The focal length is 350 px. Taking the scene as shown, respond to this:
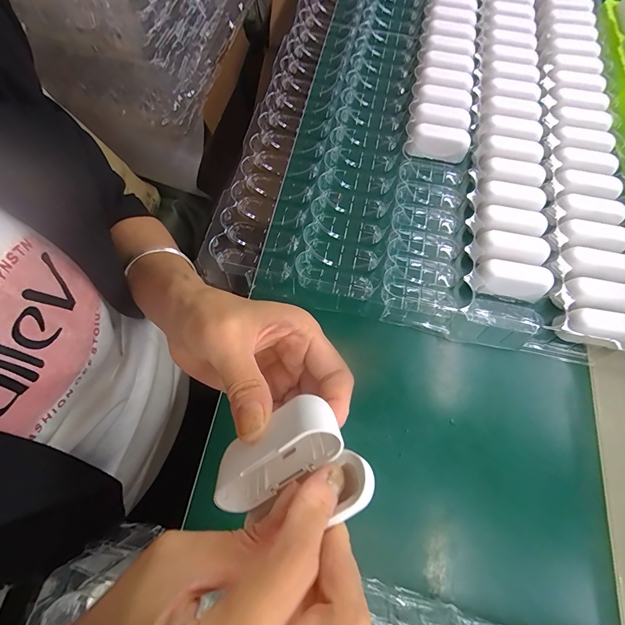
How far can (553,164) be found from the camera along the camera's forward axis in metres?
0.35

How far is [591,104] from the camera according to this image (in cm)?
37.2

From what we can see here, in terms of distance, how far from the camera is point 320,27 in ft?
1.46

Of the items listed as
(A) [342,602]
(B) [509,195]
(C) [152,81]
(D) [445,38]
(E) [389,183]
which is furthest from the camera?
(C) [152,81]

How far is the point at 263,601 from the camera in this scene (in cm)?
10.0

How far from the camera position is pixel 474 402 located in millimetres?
384

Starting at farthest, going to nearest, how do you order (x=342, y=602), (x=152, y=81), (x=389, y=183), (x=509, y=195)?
1. (x=152, y=81)
2. (x=389, y=183)
3. (x=509, y=195)
4. (x=342, y=602)

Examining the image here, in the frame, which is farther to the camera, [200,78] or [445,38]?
[200,78]

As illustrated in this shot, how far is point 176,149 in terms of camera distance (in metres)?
0.92

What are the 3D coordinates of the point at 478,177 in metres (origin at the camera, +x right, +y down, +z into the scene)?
(0.166, -0.135, 0.344)

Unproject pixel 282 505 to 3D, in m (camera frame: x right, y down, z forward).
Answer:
(-0.013, 0.081, 0.145)

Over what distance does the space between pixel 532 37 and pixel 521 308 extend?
0.35 metres

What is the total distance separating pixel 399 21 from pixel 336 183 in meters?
0.30

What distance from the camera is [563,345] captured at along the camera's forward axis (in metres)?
0.29

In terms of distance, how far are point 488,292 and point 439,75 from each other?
0.26 meters

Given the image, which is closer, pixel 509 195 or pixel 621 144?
pixel 509 195

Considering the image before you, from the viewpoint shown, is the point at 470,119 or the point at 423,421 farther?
the point at 423,421

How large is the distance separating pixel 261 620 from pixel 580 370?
1.034 feet

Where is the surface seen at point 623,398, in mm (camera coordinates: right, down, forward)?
(256, 71, 284)

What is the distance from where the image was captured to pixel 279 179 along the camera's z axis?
1.184ft

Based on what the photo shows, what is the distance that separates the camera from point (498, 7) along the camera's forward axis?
0.44 meters

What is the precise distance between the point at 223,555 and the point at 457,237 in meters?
0.32

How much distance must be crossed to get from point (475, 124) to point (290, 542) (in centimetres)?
42.8
